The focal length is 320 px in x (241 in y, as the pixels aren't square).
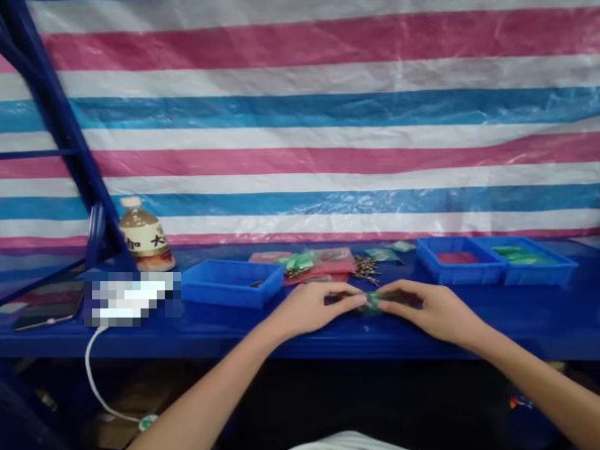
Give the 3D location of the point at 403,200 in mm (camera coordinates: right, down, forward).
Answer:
(241, -73, 747)

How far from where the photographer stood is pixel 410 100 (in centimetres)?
62.9

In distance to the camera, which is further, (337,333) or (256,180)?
(256,180)

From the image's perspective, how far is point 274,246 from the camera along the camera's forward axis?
0.77 m

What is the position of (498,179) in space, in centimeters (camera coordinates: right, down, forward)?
(42.5, -12.8, 68.9)

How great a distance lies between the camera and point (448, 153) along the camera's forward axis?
68.3 cm

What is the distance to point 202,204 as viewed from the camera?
0.78 meters

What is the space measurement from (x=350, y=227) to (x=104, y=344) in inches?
25.81

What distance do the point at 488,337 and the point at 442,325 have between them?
4.7 cm

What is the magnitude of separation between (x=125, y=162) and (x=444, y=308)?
0.71 meters

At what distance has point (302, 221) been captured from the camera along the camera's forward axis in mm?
768

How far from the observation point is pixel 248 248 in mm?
809

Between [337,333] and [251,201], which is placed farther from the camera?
[251,201]

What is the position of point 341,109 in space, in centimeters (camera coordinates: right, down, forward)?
(8.1, -29.4, 65.6)

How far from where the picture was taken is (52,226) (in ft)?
2.66

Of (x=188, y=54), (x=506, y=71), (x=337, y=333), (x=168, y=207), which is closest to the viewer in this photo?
(x=337, y=333)

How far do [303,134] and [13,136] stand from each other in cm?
60.9

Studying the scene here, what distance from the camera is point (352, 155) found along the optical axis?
72.4cm

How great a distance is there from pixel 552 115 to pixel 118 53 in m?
0.82

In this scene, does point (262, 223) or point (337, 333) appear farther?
point (262, 223)

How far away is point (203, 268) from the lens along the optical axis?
0.54 m

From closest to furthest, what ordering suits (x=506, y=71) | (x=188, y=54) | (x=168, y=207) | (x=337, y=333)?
(x=337, y=333) → (x=506, y=71) → (x=188, y=54) → (x=168, y=207)

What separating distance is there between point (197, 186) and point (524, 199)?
2.380ft
